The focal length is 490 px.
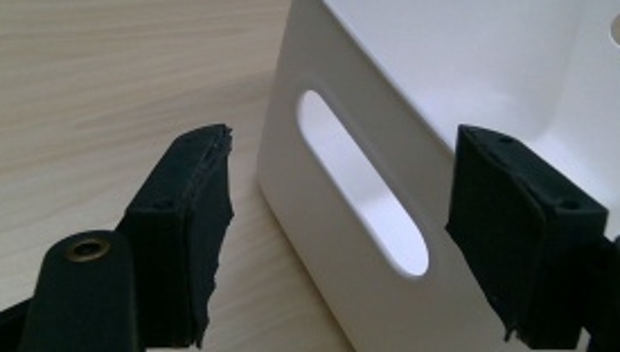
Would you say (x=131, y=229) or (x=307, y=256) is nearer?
(x=131, y=229)

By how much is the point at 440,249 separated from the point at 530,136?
0.264 metres

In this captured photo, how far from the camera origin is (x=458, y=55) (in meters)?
0.346

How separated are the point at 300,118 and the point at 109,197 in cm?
12.5

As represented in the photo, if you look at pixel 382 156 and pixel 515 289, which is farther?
pixel 382 156

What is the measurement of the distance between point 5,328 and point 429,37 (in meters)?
0.292

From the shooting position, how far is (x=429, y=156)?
0.483ft

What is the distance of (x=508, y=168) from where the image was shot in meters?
0.084

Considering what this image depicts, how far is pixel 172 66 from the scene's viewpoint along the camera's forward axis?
0.337 metres

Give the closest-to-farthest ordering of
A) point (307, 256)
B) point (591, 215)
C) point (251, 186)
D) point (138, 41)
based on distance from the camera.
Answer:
1. point (591, 215)
2. point (307, 256)
3. point (251, 186)
4. point (138, 41)

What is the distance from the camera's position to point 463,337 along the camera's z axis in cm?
17.2

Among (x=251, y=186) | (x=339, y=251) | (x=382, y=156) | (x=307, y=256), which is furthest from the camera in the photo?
(x=251, y=186)

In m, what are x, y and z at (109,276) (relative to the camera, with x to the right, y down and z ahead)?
(-0.025, 0.013, 0.062)

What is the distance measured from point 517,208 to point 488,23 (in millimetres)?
290

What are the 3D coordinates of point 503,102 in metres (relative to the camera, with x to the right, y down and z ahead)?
(0.154, -0.059, 0.390)

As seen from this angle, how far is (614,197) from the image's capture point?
1.155ft

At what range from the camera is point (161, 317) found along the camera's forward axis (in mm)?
76

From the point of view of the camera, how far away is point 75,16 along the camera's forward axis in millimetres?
344

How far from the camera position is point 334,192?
0.668 ft

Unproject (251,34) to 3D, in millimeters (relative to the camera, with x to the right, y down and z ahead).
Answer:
(-47, -112, 379)

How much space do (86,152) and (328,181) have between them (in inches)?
6.14

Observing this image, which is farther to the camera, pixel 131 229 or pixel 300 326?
pixel 300 326

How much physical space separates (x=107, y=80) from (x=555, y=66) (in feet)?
1.054
